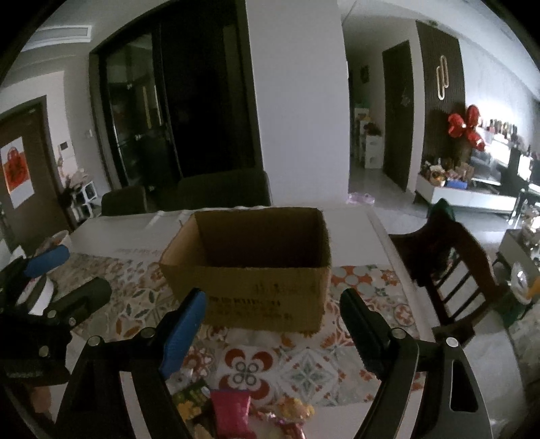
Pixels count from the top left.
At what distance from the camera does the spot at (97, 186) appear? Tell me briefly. Looking through the camera, the spot at (97, 186) is about 1540 millimeters away.
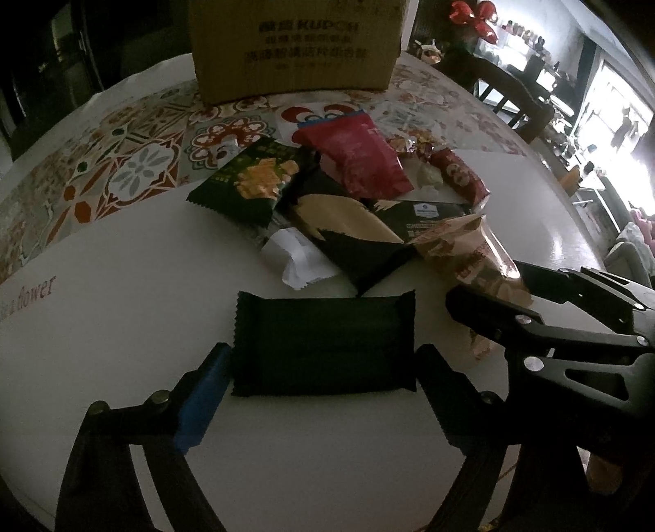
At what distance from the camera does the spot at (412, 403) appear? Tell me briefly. Looking through the camera, the spot at (412, 403) is about 111 millimeters away.
